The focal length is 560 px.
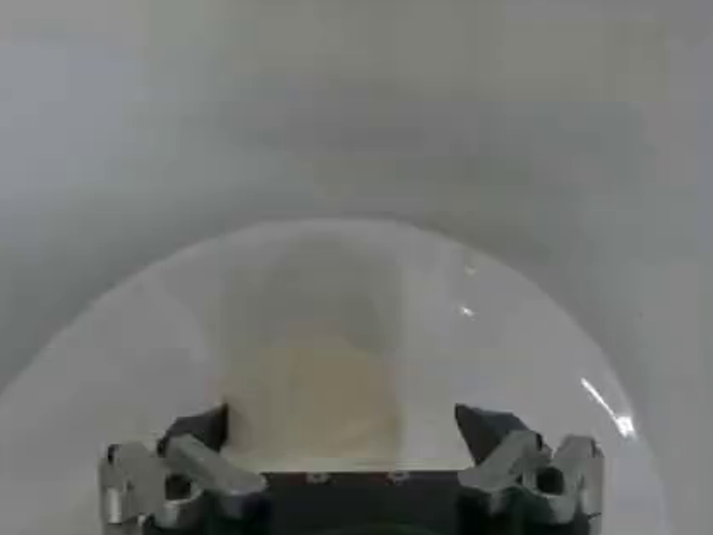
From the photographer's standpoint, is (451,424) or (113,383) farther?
(451,424)

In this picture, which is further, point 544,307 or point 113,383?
point 544,307

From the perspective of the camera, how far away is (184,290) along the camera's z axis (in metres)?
0.219

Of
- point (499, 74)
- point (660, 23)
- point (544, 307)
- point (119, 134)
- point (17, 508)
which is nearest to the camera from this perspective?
point (17, 508)

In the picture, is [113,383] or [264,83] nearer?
[113,383]

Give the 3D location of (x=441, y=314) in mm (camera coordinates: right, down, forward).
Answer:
(37, 21, 250)

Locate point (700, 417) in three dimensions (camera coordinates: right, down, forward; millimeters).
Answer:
(180, 79, 301)

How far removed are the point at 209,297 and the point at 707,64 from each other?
298 millimetres

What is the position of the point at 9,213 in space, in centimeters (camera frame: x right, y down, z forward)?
(-14.1, -2.2, 21.8)

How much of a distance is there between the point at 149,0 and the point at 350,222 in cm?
13.1

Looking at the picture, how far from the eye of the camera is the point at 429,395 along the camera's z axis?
0.831 ft

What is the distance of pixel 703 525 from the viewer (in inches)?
11.64

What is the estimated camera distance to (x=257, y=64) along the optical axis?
252 mm

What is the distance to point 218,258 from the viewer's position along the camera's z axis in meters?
0.221

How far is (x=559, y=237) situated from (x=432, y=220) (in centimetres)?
6.8

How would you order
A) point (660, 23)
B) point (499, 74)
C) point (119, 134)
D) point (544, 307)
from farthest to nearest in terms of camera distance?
1. point (660, 23)
2. point (499, 74)
3. point (544, 307)
4. point (119, 134)

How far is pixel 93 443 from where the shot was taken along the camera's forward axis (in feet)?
0.685

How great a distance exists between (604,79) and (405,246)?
0.153 metres

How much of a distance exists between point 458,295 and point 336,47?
12.8 cm

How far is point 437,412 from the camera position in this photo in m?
0.254

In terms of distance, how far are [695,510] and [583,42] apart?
0.818 ft

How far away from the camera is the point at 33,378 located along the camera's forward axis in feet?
0.650

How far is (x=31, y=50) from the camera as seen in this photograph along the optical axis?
226mm
